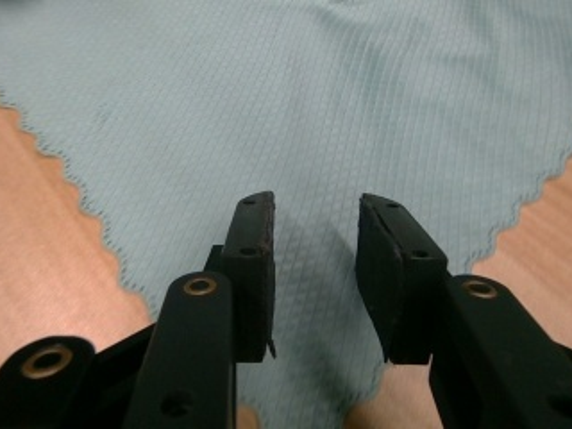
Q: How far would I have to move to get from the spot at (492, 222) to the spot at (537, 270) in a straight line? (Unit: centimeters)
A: 1.8 cm
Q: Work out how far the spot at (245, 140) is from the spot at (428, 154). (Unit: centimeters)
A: 6.1 cm
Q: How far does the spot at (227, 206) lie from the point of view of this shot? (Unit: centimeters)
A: 11.9 cm
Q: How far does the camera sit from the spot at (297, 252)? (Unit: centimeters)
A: 11.3 cm
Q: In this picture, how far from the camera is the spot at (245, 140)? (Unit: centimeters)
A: 13.0 cm
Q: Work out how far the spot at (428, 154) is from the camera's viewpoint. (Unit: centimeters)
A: 12.9 cm
